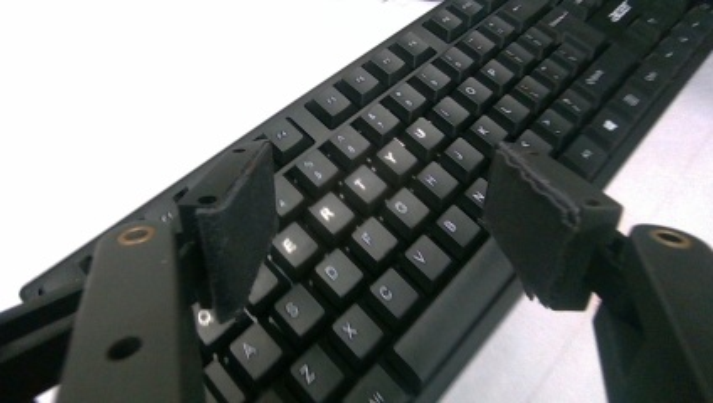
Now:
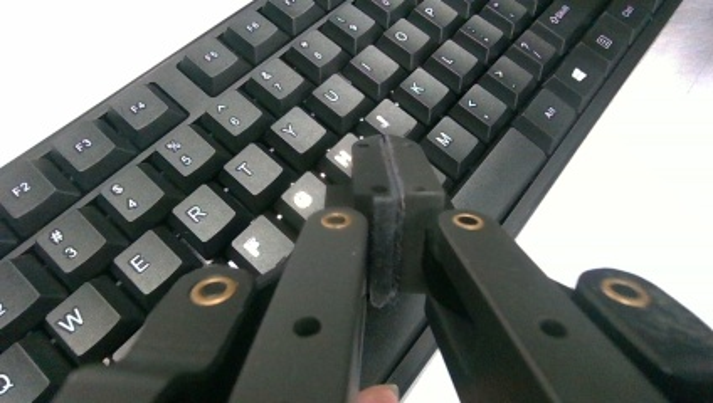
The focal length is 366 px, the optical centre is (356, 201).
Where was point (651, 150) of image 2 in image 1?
[670, 188]
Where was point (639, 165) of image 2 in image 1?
[660, 199]
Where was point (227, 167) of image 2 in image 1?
[346, 180]
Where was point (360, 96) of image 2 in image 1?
[441, 135]
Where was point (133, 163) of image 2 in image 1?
[279, 175]
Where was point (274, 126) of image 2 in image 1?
[379, 154]
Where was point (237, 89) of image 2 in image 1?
[351, 125]
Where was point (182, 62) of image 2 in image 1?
[309, 103]
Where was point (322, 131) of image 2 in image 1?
[414, 160]
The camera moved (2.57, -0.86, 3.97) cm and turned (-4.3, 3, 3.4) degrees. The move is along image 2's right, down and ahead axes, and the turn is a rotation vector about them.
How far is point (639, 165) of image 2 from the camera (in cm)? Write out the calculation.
Match in image 1: (660, 199)
Lens distortion: small
Without the rotation = (660, 199) rotated by (4.3, -3, -3.4) degrees = (629, 155)
Parallax in x = 629 − 639 = -10 px
Pixels from centre = 629 − 356 = 273 px
Depth = (focal length × move right − pixels from centre × move ahead) ÷ parallax = (366 × 2.57 − 273 × 3.97) ÷ (-10) = (940.62 − 1083.81) ÷ (-10) = -143.19 ÷ (-10) = 14.3 cm
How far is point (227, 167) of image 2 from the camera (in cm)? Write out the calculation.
Match in image 1: (346, 180)
Lens distortion: small
Without the rotation = (346, 180) rotated by (4.3, -3, -3.4) degrees = (325, 153)
Parallax in x = 325 − 227 = 98 px
Pixels from centre = 325 − 356 = -31 px
Depth = (focal length × move right − pixels from centre × move ahead) ÷ parallax = (366 × 2.57 − (-31) × 3.97) ÷ 98 = (940.62 − (-123.07)) ÷ 98 = 1063.69 ÷ 98 = 10.9 cm
